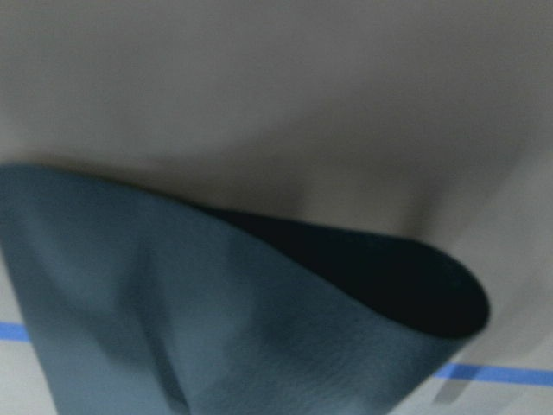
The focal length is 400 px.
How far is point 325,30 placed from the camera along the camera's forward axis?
0.066 meters

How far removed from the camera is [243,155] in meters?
0.084

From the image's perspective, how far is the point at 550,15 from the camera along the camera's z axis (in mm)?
63

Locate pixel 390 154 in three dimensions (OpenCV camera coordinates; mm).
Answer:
(24, -11, 83)

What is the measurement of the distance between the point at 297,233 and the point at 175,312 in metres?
0.039

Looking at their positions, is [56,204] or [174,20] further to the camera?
[56,204]

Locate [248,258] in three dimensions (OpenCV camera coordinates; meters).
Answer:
(-0.007, 0.012, 0.094)

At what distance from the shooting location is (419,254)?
0.334ft

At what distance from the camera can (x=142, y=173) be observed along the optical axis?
0.088 meters

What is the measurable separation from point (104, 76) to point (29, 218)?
0.045 metres

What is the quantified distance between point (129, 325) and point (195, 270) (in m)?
0.031

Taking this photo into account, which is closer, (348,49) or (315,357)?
(348,49)

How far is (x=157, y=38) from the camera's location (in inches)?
2.68

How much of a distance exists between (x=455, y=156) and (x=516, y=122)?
12 mm

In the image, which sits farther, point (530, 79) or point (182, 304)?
point (182, 304)

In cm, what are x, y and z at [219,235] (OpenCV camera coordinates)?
(-1.3, 0.7, 9.2)

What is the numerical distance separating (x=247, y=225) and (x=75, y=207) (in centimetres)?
4.0

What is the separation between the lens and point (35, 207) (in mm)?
94

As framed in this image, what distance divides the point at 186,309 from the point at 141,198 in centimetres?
3.3

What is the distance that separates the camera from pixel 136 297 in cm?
10.5

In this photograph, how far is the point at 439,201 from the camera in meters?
0.091
